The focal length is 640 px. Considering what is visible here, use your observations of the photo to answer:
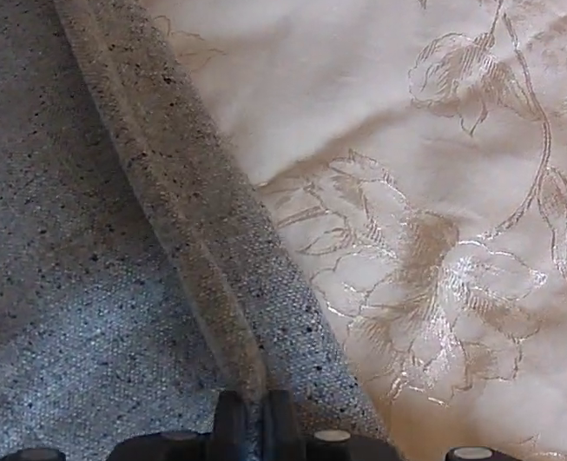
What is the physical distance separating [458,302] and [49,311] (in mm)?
122

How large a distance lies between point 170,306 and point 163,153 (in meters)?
0.044

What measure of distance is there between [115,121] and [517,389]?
0.478 ft

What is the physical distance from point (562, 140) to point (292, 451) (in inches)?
6.99

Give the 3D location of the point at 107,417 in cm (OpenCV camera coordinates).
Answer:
(-4.8, 5.1, 16.8)

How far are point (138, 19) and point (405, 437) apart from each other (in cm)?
15.8

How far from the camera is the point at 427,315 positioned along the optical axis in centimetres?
19.3

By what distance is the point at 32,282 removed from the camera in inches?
7.22

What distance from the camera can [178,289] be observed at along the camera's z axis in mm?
179

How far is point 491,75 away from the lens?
239mm

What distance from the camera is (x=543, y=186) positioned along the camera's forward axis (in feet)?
0.718

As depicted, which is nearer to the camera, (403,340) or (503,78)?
(403,340)

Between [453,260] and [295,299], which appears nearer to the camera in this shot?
[295,299]

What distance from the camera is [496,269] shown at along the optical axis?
0.665 feet

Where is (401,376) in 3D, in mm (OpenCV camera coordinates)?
(34, 42, 184)

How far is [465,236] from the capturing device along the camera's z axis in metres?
0.207

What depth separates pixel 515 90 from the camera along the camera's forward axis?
237mm

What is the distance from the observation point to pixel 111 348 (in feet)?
0.581

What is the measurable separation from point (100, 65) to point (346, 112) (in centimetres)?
8.4

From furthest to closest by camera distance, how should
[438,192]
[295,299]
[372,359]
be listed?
[438,192] > [372,359] > [295,299]

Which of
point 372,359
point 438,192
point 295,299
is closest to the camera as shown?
point 295,299

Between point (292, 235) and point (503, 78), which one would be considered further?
point (503, 78)

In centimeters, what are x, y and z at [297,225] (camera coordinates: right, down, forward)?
(0.4, -0.2, 20.2)
